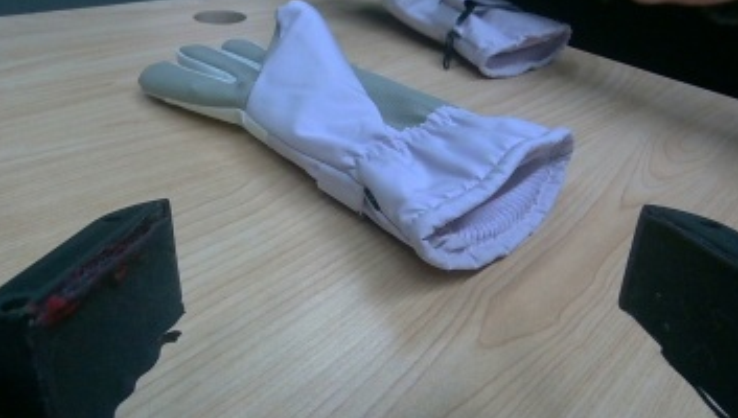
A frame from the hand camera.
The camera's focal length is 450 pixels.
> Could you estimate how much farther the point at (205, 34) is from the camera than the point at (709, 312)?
12.5 in.
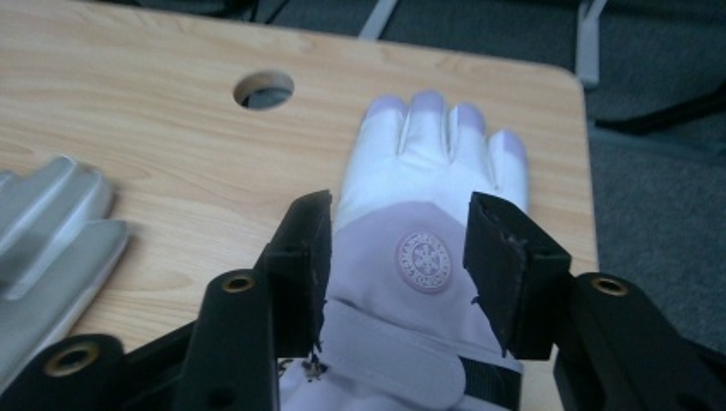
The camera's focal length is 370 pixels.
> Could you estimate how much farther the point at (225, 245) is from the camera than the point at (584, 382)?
6.3 in.
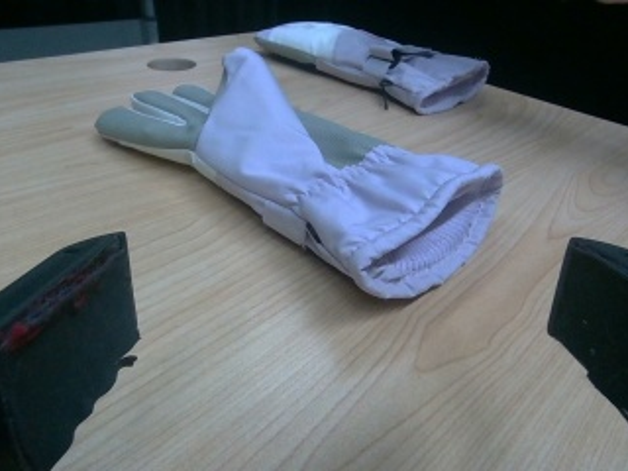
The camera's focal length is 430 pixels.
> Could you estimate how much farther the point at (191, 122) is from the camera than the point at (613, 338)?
7.2 in.
